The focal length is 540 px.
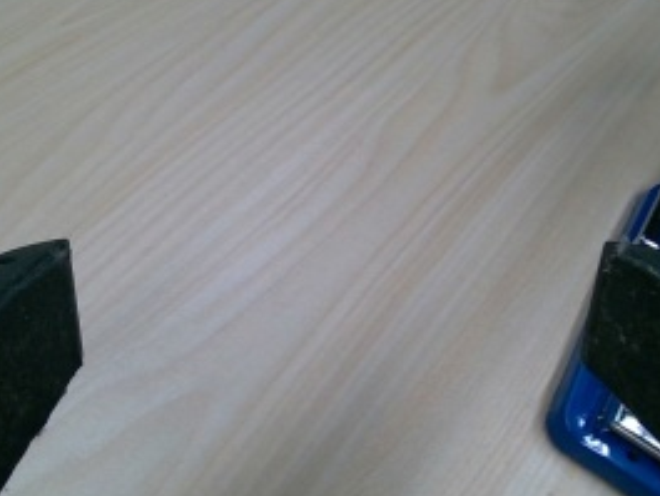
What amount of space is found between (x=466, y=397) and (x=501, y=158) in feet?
0.378

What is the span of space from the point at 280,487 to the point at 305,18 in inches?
9.20

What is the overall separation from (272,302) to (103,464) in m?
0.079

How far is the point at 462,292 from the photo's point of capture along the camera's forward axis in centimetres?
21.2

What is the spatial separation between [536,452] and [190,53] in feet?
0.766

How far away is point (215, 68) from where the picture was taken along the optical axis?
266 millimetres

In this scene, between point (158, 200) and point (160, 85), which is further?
point (160, 85)

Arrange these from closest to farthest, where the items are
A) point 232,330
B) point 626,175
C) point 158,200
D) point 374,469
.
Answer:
point 374,469, point 232,330, point 158,200, point 626,175

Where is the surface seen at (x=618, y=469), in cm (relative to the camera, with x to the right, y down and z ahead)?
(9.0, 7.0, 17.3)

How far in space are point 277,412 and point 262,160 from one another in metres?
0.111

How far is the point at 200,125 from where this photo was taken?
24.5 cm

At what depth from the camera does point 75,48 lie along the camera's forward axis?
0.865 feet

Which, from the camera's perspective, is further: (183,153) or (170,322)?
(183,153)

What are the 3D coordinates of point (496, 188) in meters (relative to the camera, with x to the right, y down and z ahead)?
(0.072, -0.026, 0.242)

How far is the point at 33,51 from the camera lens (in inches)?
10.23

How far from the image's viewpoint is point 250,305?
20.0 centimetres

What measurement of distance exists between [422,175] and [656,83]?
14.7 centimetres

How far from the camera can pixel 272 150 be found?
24.1 centimetres

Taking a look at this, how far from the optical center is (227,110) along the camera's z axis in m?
0.251

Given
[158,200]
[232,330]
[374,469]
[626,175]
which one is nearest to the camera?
[374,469]

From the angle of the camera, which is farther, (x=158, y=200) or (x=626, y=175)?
(x=626, y=175)

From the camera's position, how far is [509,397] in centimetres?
19.2

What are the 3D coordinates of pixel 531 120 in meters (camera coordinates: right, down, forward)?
(0.096, -0.061, 0.266)
